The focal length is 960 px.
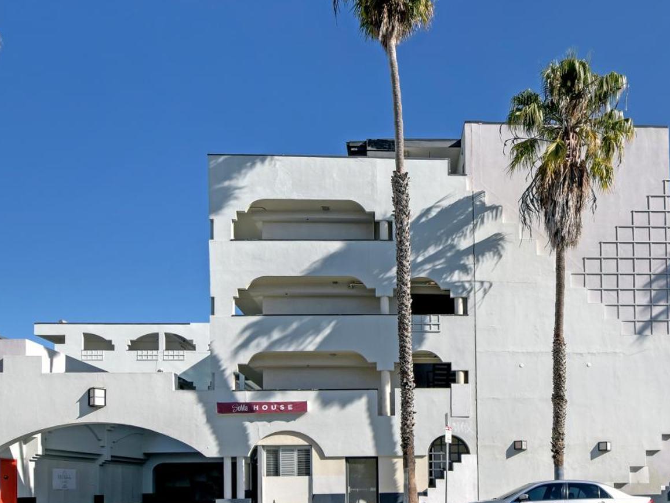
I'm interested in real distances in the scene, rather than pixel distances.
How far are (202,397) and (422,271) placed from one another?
25.8 ft

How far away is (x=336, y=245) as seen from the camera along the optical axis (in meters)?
30.6

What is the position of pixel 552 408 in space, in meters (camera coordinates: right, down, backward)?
(6.71, 4.83, -28.97)

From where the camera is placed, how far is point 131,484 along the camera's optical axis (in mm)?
44998

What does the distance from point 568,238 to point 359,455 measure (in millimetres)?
9210

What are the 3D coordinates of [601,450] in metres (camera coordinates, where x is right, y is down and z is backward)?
(8.37, 6.24, -29.29)

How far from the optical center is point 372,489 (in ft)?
98.2

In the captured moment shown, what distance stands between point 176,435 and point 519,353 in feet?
35.8

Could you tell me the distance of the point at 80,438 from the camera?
37647mm

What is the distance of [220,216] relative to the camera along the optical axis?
31.0 m

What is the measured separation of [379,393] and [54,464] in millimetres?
13400

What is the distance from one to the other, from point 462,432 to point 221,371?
25.3 feet

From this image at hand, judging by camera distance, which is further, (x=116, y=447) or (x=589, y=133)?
(x=116, y=447)

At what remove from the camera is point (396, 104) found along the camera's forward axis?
27381 mm

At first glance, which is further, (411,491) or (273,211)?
(273,211)

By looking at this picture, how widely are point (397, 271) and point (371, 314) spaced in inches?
152

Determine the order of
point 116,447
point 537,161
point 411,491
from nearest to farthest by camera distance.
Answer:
point 411,491
point 537,161
point 116,447

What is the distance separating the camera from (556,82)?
27893 mm

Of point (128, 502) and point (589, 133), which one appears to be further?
point (128, 502)

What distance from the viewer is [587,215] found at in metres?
31.7

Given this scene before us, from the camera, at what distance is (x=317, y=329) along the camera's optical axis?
29.9 meters

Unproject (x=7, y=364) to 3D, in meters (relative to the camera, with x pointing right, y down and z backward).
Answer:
(-9.87, 3.42, -30.03)

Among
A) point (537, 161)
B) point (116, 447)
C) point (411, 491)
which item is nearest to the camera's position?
point (411, 491)
